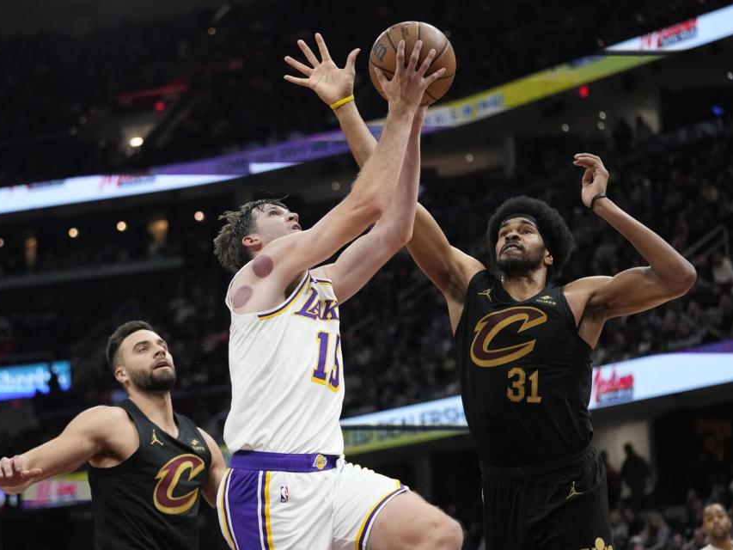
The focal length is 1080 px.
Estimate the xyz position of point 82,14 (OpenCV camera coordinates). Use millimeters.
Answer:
(-9379, -8600, 35468)

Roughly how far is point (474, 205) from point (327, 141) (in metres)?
4.33

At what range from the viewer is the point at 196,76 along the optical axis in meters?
32.9

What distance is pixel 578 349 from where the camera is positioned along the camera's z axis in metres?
5.44

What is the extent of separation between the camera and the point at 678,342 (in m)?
16.5

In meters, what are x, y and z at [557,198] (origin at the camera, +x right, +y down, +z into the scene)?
(3.99, -1.61, 22.54)

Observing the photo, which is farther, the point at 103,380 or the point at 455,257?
the point at 103,380

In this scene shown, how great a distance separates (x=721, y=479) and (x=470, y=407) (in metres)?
12.3

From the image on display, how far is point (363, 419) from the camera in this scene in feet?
63.7

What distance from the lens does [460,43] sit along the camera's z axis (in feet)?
90.2

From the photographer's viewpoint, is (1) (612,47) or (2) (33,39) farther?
(2) (33,39)

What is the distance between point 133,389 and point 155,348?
0.89 ft

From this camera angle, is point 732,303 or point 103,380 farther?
point 103,380

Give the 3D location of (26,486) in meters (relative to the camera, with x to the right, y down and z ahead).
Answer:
(-1.60, 1.00, 5.06)

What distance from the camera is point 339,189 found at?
30.6 m

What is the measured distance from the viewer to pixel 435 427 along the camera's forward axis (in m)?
18.2

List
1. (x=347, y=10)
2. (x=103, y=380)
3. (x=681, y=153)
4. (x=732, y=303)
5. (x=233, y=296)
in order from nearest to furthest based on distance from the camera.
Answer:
(x=233, y=296), (x=732, y=303), (x=681, y=153), (x=103, y=380), (x=347, y=10)

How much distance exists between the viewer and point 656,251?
5.44 m

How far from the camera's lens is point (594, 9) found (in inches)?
994

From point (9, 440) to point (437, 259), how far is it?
20.9 meters

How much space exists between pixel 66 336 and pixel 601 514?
27.1 m

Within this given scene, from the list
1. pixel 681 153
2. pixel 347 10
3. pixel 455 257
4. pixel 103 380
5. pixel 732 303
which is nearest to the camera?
pixel 455 257

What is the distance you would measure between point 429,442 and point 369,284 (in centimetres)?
684
